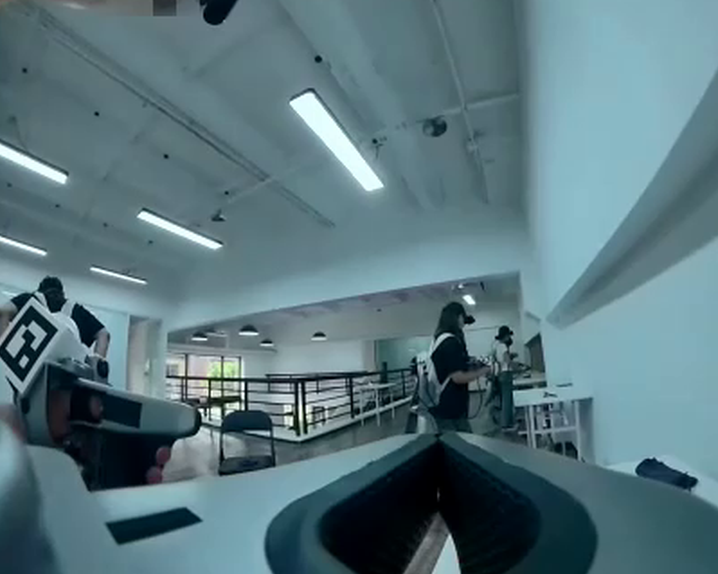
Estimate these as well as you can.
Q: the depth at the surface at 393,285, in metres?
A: 3.621
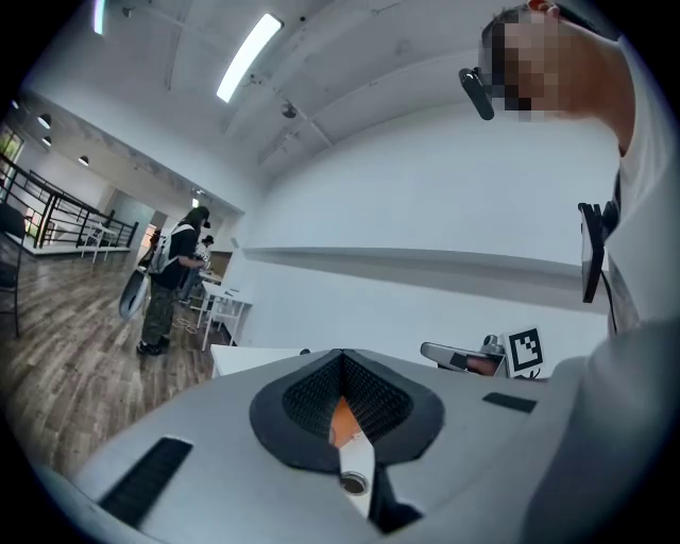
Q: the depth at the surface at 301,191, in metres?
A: 1.813
